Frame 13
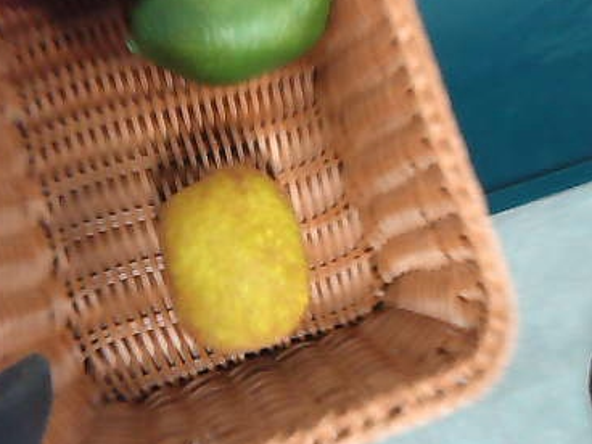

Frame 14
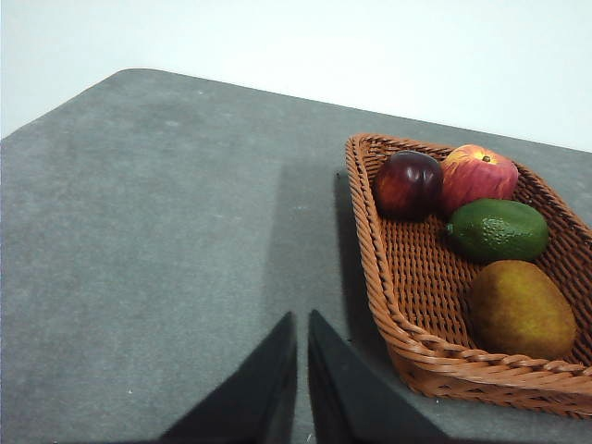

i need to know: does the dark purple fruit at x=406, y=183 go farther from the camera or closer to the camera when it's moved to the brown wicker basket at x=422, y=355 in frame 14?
closer
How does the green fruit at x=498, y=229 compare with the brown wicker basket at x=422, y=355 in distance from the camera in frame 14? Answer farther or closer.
farther
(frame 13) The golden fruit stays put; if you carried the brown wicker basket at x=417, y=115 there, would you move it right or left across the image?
left
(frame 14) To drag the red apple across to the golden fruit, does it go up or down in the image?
down
